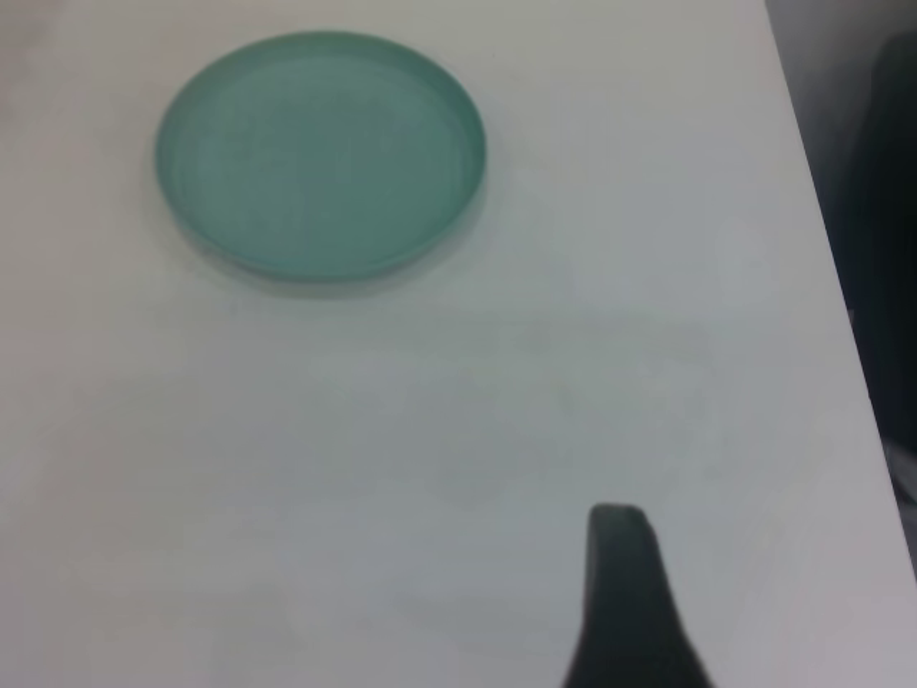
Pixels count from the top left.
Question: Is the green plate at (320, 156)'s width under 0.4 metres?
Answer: yes

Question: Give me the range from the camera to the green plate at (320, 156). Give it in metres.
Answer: 0.563

